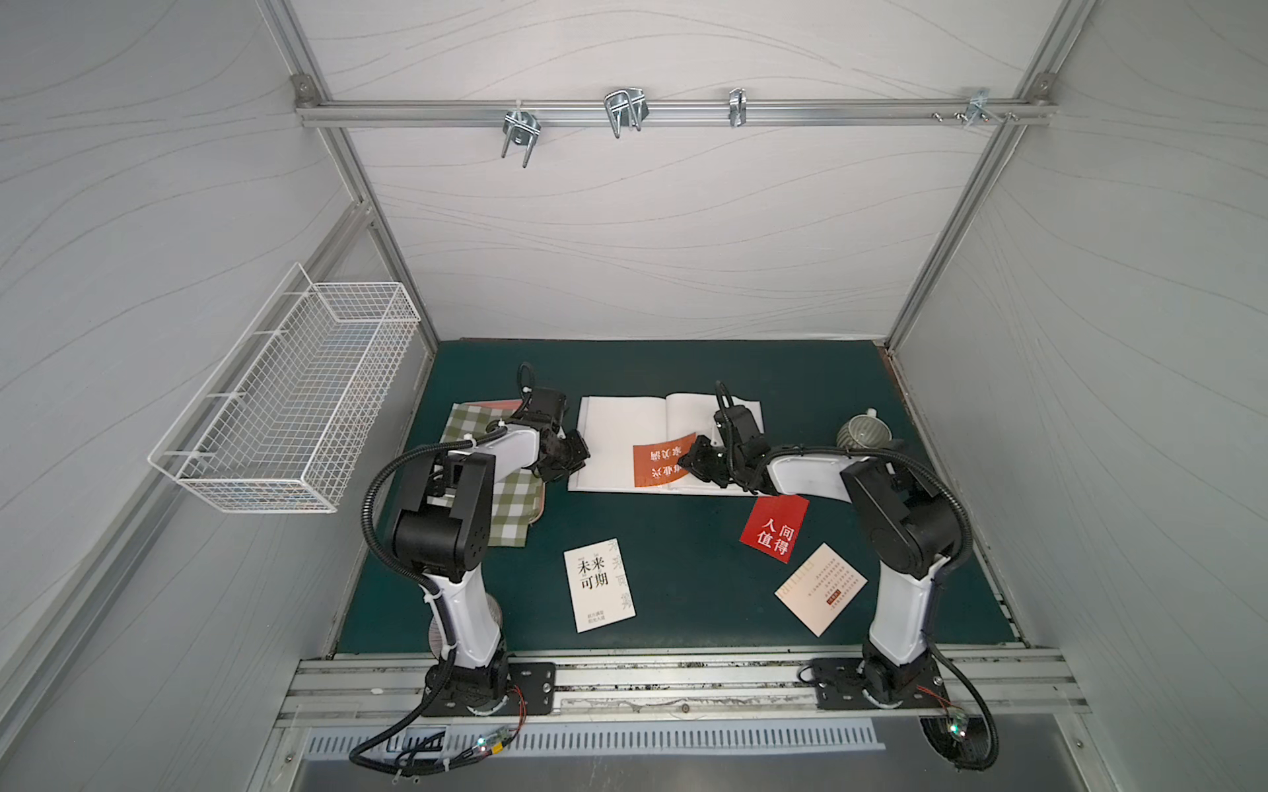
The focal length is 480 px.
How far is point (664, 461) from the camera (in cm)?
100.6
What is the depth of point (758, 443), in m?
0.798
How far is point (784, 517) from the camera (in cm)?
94.5
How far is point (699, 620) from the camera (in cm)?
81.9
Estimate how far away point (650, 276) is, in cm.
113.1
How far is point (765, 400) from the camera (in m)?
1.129
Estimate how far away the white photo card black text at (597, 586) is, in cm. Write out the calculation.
Edge pixels: (587, 546), (607, 625)
Physical size ≈ 13.9 cm
Size in the image = sqrt((607 - 587)^2 + (625 - 546)^2) = 81 px
Depth = focal length * physical size / size in the image = 480 * 13.9 / 81 = 82.4 cm
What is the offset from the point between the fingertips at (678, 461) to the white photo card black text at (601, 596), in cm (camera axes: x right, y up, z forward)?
-14.4, -21.6, -14.0
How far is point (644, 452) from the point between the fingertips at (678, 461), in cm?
7.8
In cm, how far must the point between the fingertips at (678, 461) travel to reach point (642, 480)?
8.3
